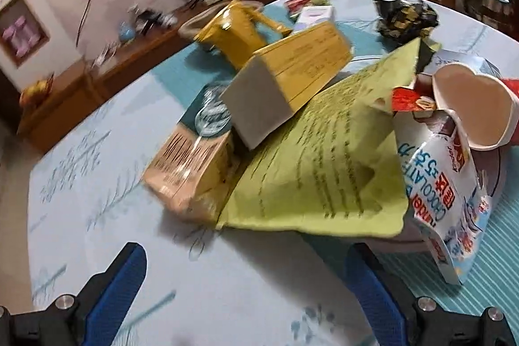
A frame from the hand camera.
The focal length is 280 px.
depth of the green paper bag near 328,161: 4.4 inches
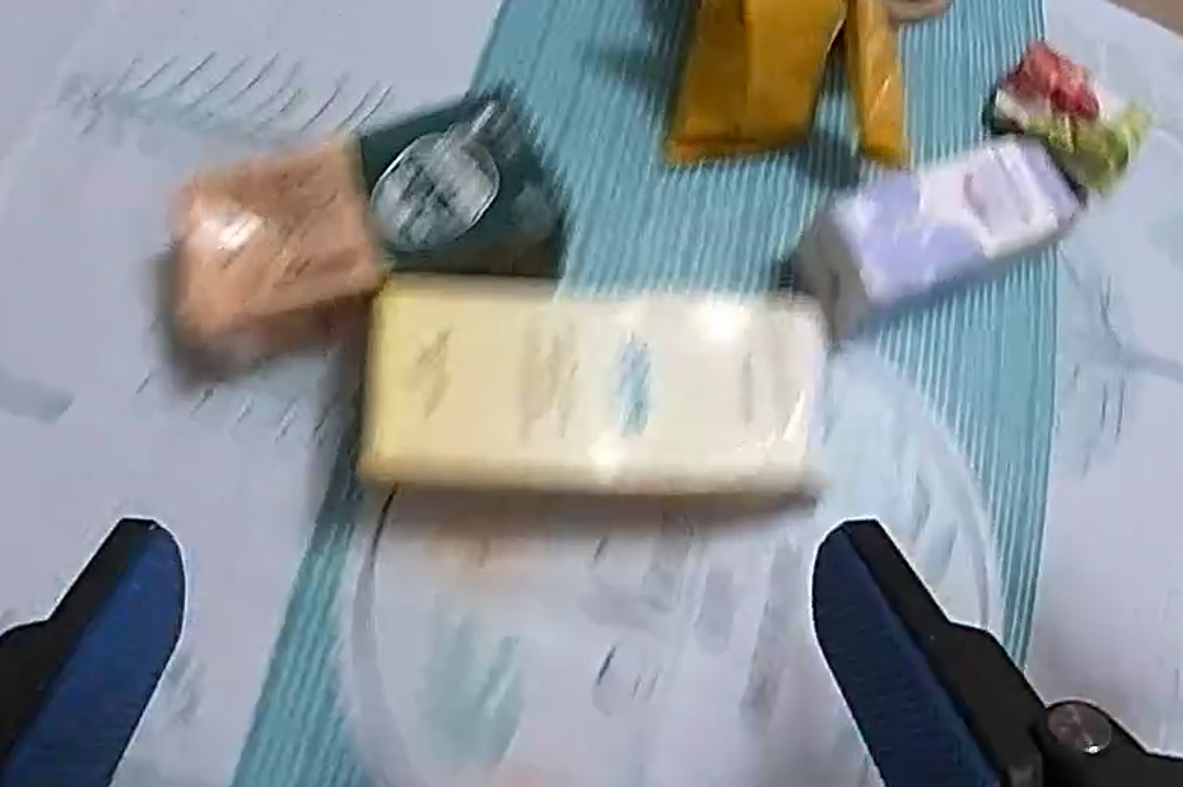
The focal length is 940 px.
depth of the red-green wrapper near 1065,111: 11.9 inches
